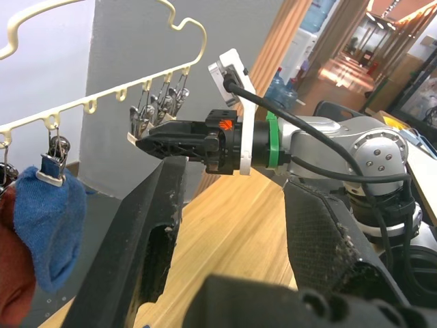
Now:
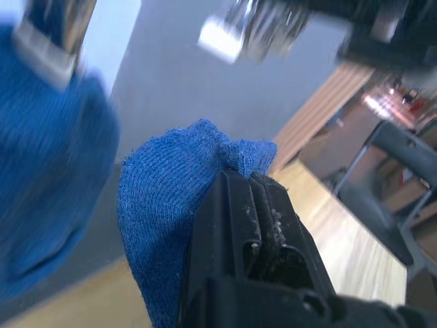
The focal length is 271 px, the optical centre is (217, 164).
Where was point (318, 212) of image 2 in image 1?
[260, 197]
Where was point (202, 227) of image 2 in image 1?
on the gripper
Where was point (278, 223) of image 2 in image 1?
on the gripper
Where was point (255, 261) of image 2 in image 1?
on the gripper
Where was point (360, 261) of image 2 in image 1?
hidden
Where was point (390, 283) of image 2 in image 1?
hidden
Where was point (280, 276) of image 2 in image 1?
on the gripper
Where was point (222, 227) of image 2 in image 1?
on the gripper
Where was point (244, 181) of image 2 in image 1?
on the gripper
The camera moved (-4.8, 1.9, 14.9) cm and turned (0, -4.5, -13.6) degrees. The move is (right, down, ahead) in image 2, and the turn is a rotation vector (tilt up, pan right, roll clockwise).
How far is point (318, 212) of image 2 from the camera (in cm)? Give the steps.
Same point in image 1: (260, 197)
Lens distortion: small
With the camera's turn undone = (260, 197) rotated by (0, 4.5, 13.6) degrees = (273, 209)
Parallax in x = 273 - 318 = -45 px
Pixels from centre = 273 - 217 = 56 px
Depth = (focal length * move right - pixels from centre * move ahead) / parallax = (271 * (-4.8) - 56 * 14.9) / (-45) = (-1300.8 - 834.4) / (-45) = -2135.2 / (-45) = 47.4 cm
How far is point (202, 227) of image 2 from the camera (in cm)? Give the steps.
Same point in image 1: it moves with the camera, so can't triangulate
Estimated depth: about 7.0 cm
